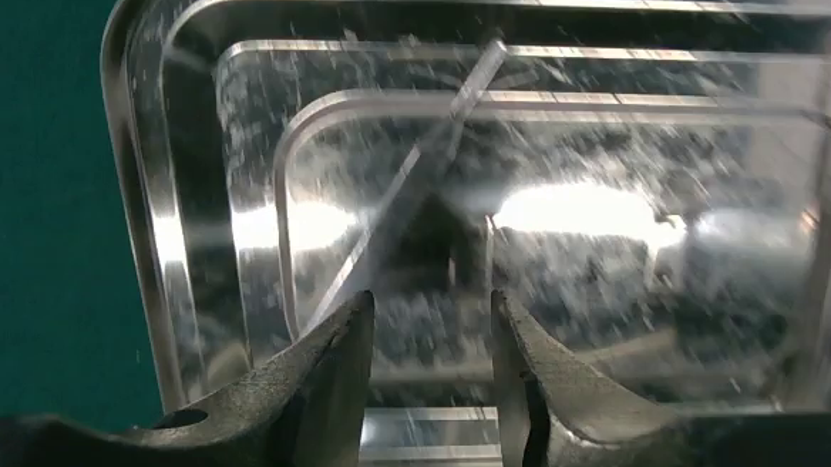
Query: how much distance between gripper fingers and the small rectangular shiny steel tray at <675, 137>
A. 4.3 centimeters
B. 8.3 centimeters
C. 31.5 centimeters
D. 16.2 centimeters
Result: B. 8.3 centimeters
